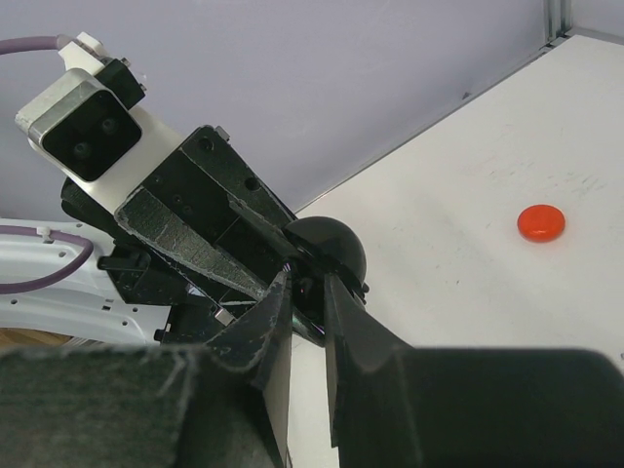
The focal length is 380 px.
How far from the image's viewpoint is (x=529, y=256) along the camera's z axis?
0.439m

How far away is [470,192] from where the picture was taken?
1.764ft

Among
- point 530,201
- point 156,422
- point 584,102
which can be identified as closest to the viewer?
point 156,422

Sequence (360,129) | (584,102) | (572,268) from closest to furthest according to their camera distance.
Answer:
(572,268), (584,102), (360,129)

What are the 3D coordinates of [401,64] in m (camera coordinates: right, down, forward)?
(0.155, -0.304, 0.668)

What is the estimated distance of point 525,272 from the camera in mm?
431

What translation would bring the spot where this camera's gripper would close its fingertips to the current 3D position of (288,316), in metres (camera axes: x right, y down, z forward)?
(-0.006, 0.005, -0.044)

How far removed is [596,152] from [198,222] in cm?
51.6

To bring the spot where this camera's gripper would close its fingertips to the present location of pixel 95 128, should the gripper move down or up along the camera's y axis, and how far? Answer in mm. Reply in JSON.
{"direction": "up", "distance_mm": 71}

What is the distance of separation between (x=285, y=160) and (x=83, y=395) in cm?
70.5

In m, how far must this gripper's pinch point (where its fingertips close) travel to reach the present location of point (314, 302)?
0.011

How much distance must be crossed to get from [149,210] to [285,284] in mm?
100

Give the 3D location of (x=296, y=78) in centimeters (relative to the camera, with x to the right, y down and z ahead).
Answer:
(-2.8, -26.3, 62.9)

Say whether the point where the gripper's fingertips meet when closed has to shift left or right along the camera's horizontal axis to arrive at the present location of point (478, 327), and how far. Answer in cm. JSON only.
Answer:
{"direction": "right", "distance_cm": 18.4}

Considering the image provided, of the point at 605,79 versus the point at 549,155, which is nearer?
the point at 549,155

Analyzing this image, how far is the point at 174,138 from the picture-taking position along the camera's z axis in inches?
8.62

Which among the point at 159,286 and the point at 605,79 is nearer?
the point at 159,286

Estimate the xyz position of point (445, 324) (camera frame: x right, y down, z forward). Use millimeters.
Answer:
(152, 101, 438)

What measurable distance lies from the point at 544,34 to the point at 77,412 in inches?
35.62

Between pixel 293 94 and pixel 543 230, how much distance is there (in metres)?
0.434

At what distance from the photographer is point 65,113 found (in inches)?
6.71

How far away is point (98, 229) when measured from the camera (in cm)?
30.2

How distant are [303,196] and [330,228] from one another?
2.074 ft

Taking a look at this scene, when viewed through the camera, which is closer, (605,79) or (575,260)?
(575,260)

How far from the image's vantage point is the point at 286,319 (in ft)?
0.336

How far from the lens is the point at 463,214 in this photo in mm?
519

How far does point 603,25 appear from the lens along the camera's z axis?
2.022ft
